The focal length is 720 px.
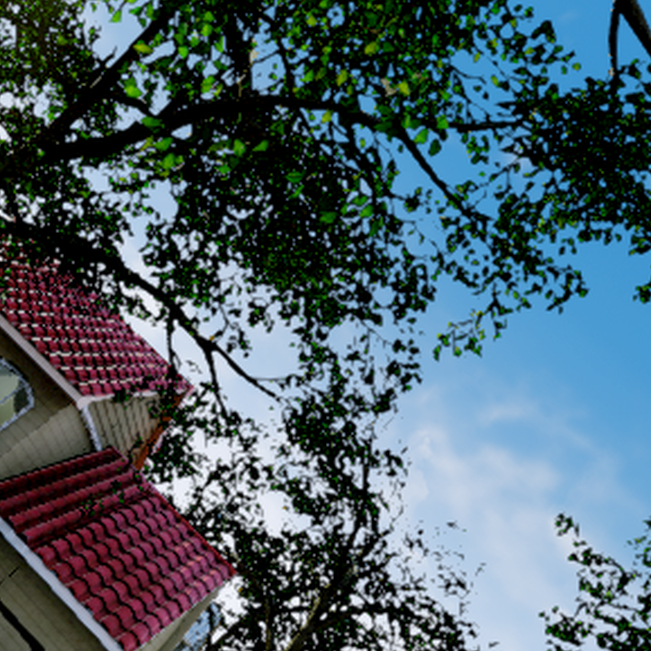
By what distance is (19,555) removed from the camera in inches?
670

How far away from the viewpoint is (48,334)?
18.9m

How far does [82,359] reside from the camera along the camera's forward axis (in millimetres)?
18941

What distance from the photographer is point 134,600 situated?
17086 millimetres

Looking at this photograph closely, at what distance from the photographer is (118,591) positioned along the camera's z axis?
17.0 meters

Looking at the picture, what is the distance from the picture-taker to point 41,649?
11.3 metres

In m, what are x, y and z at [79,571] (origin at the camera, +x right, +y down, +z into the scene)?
(-5.67, 5.76, 16.93)

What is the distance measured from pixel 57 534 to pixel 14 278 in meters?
7.43

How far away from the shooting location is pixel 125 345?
21.6 metres

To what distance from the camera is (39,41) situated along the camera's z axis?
1279 cm

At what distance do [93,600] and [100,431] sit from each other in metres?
5.22

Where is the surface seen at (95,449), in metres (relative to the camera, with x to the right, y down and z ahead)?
(-6.51, 3.59, 20.82)

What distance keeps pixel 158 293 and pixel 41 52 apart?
5.26 meters

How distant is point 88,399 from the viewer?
1783 centimetres

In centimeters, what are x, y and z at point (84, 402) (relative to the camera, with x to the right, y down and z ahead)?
(-580, 190, 1772)
